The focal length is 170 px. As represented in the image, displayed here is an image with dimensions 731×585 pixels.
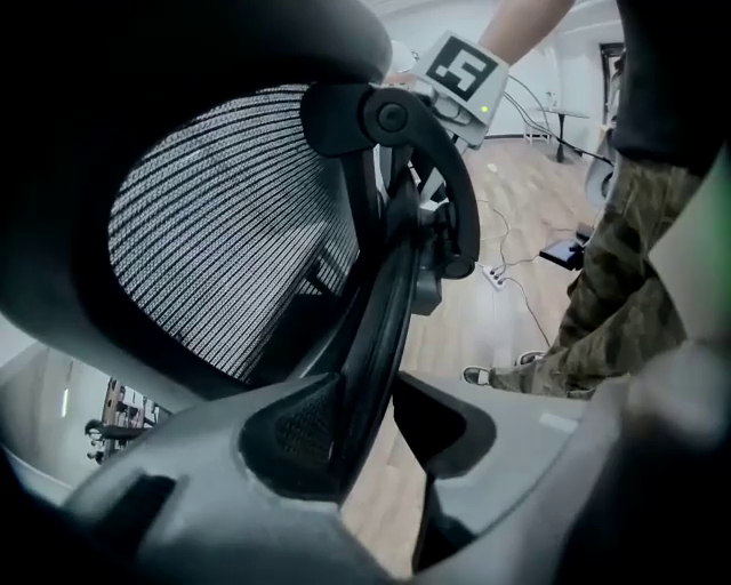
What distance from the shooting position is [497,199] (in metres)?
1.284

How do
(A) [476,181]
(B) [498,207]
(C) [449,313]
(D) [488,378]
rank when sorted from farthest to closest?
(A) [476,181] > (B) [498,207] > (C) [449,313] > (D) [488,378]

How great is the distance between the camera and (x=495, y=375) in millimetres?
654

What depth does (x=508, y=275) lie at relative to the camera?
2.929 feet

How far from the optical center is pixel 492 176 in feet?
4.886

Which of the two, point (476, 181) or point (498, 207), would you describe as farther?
point (476, 181)

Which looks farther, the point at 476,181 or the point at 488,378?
the point at 476,181

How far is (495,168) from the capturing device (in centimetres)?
155.7

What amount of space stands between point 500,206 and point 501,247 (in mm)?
555

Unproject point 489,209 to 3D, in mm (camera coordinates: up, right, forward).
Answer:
(717, 1101, 1256)

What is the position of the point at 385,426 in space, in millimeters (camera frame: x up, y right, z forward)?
(-684, 101, 728)

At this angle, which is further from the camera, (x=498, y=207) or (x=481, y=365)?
(x=498, y=207)

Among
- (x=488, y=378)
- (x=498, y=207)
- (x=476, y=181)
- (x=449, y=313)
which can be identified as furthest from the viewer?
(x=476, y=181)

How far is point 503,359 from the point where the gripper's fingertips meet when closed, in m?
0.940

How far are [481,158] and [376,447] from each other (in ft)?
10.692

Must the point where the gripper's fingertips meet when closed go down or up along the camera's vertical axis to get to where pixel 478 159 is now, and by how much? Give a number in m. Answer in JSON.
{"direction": "up", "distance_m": 1.867}

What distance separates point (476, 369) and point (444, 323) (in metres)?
0.299

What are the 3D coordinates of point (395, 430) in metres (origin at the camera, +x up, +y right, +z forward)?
(-0.686, 0.149, 0.702)

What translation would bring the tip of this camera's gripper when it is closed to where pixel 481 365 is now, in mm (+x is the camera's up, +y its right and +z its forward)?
(-322, 573, 619)

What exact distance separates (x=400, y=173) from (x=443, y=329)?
35.11 inches

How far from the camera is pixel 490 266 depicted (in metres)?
0.979

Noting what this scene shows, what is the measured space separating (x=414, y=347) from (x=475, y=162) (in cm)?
250.9

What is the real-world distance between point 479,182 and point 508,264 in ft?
3.989

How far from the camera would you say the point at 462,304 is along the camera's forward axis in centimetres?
93.6

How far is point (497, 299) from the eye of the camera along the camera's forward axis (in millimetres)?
857

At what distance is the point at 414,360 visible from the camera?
2.873ft
